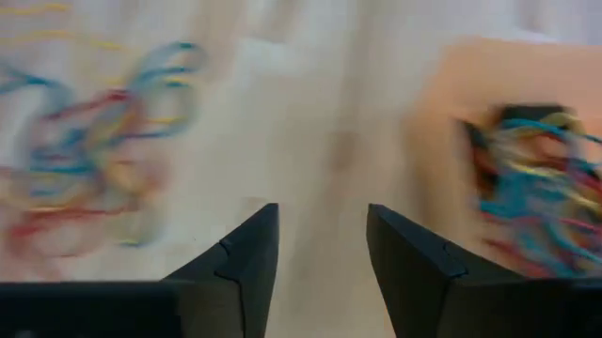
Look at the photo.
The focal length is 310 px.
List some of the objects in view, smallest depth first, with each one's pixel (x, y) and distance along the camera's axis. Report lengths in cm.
- cardboard box: [474, 75]; 19.7 cm
- yellow rubber band: [85, 194]; 19.9 cm
- yellow rubber band: [556, 119]; 22.1 cm

